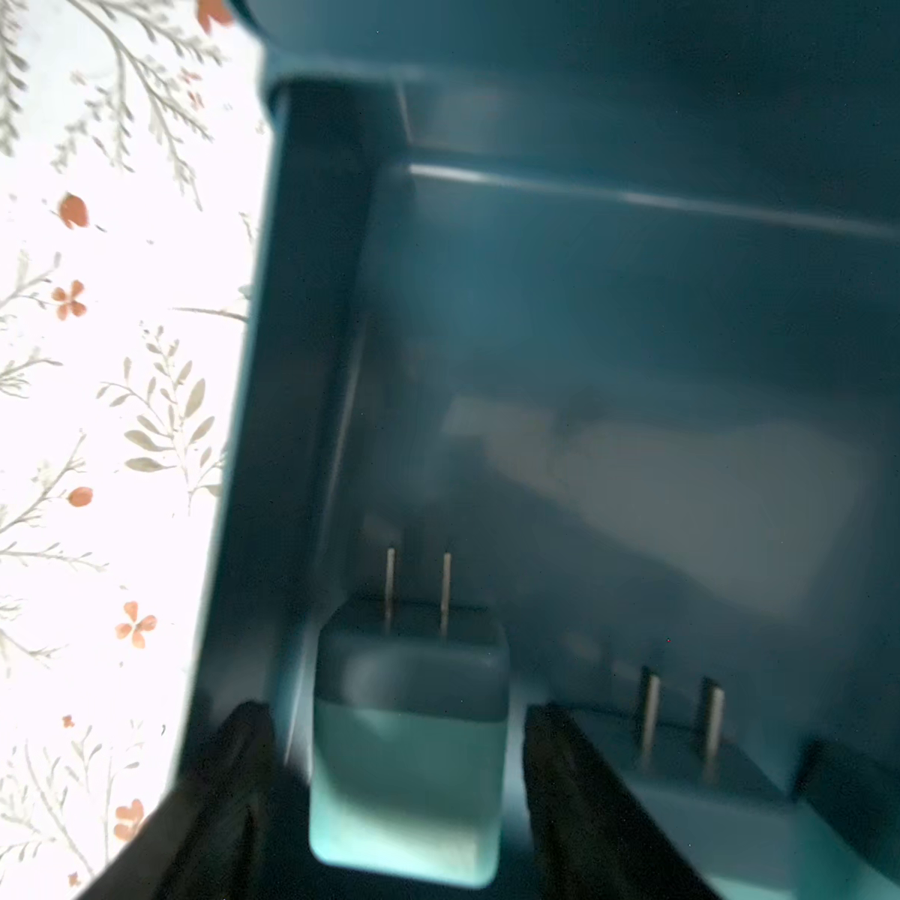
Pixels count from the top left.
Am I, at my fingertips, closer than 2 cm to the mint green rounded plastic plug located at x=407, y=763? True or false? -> True.
